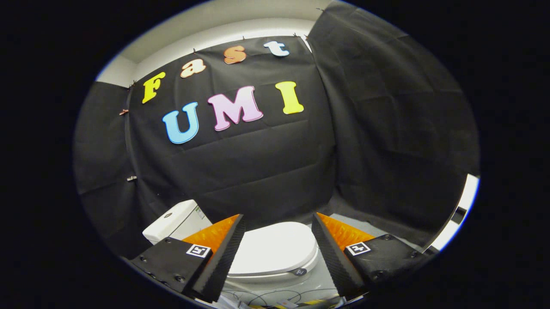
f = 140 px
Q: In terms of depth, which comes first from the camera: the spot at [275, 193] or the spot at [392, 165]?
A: spot at [392, 165]
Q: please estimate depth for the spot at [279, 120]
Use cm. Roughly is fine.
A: 94
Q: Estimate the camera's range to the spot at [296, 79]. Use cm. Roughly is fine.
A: 96
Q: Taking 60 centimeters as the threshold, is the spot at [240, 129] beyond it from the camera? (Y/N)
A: Y
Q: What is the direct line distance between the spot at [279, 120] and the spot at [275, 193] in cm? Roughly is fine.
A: 59
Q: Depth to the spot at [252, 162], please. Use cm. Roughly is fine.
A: 91
